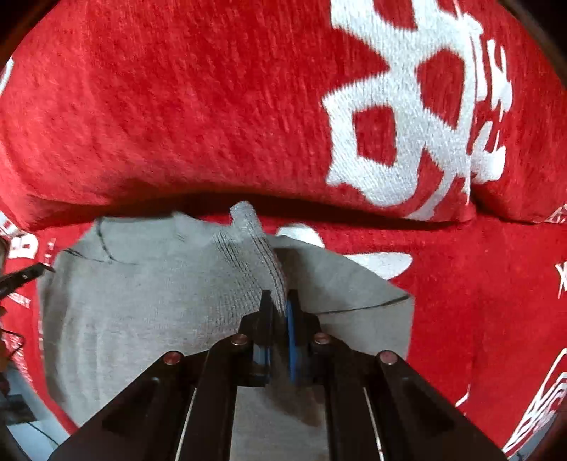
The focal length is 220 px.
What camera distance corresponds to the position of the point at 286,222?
0.190 metres

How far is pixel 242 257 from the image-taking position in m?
0.153

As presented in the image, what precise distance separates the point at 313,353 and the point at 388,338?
79mm

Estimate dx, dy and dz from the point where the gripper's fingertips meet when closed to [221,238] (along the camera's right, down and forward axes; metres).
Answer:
(-0.046, -0.037, 0.035)

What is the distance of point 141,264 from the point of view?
0.189m

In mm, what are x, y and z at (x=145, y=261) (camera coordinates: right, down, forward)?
(-135, 23, 188)

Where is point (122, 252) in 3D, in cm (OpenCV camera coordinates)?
(-16.8, 1.4, 18.9)

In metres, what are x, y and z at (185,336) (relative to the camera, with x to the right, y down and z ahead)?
(-0.075, 0.077, 0.150)

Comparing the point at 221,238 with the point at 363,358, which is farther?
the point at 221,238

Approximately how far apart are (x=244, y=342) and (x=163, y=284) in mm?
141

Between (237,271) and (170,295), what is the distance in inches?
2.85

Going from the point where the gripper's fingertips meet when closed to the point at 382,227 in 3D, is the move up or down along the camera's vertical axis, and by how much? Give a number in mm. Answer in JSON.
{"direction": "up", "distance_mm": 47}

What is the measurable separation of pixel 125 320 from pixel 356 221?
247 mm

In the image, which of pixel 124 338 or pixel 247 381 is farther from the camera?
pixel 124 338

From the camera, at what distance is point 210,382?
5.1 centimetres

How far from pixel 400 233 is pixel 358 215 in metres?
0.043

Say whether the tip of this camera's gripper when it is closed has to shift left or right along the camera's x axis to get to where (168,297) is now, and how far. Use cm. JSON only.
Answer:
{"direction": "left", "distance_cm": 10.0}

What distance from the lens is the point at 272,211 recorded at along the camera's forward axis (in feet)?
0.611

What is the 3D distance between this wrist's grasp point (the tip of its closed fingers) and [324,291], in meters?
0.035

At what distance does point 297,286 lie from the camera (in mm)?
149

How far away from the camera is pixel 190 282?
0.559 ft

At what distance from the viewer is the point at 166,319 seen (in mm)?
162

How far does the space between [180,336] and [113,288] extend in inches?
4.39

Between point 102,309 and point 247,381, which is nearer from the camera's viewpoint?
point 247,381

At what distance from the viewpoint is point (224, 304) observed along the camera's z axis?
0.153m
